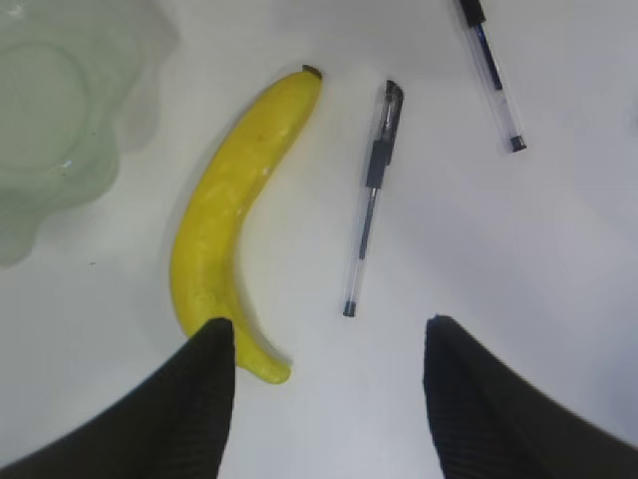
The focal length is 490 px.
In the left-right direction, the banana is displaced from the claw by 5.1 cm left.
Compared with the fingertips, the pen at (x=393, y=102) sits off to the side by 4.3 cm right.
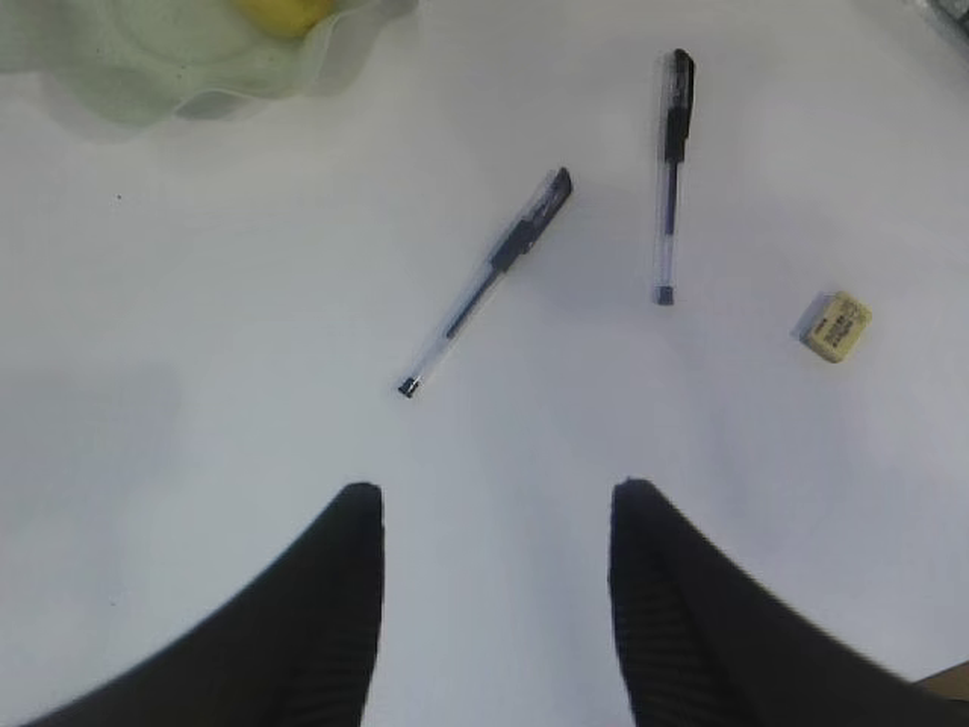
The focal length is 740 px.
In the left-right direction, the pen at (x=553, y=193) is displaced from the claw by 3.2 cm right.
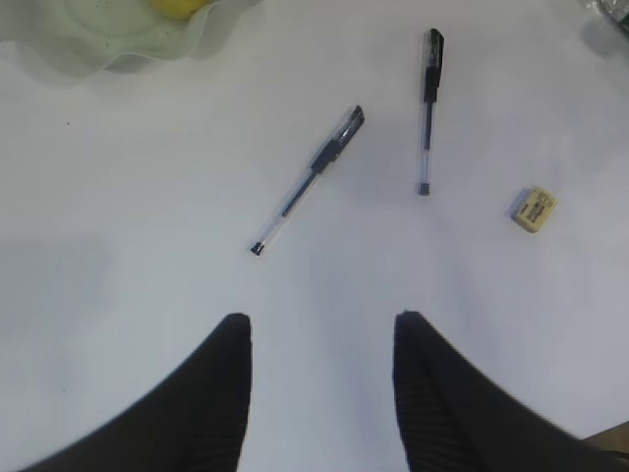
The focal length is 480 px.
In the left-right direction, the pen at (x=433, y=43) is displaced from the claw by 9.9 cm right.
